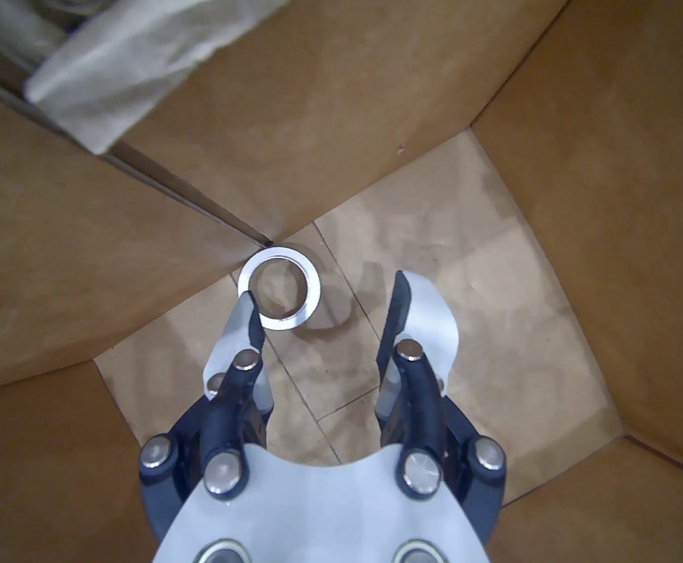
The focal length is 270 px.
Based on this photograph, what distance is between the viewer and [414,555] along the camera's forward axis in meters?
0.050

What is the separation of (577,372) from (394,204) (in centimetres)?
15.7

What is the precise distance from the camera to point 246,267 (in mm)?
158

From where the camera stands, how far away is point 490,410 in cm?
16.7

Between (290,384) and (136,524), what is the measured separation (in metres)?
0.115

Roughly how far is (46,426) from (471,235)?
26.2 centimetres

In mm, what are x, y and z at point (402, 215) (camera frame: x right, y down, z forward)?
(38, -39, 170)

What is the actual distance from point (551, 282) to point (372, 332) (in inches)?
4.64

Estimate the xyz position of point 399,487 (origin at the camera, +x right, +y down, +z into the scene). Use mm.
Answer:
(12, 44, 56)

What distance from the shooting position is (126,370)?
0.563ft

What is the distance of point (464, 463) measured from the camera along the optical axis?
2.61 inches

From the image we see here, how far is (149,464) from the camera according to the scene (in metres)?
0.064

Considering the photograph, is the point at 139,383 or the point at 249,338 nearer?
the point at 249,338

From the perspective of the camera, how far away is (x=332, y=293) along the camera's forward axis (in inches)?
6.73

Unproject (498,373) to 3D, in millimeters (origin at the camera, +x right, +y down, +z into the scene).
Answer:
(98, 59, 168)

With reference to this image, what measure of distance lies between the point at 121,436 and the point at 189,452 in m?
0.145

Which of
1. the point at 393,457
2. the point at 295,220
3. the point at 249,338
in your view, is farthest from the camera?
the point at 295,220

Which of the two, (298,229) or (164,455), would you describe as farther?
(298,229)

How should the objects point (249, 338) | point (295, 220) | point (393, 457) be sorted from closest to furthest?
point (393, 457) < point (249, 338) < point (295, 220)

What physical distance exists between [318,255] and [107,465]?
173mm

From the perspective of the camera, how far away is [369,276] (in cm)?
17.1

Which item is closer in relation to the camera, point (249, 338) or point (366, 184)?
point (249, 338)

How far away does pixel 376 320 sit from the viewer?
0.556ft
